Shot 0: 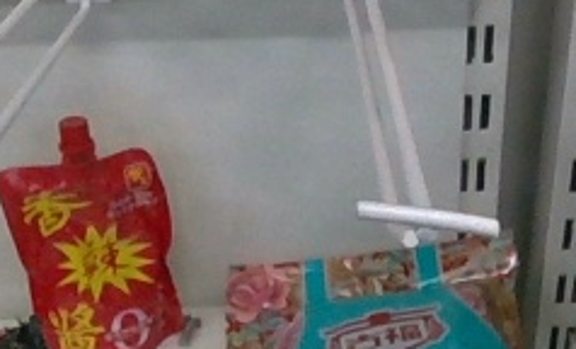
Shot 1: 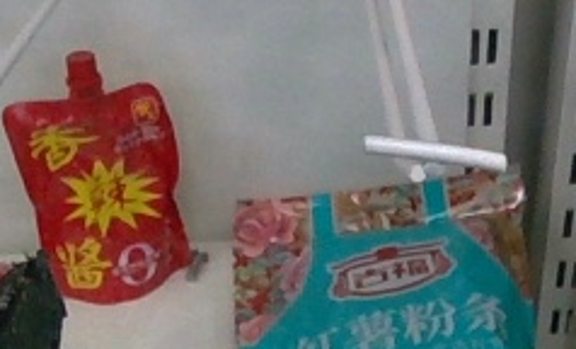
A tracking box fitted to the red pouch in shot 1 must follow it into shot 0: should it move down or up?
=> down
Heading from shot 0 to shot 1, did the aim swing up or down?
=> down
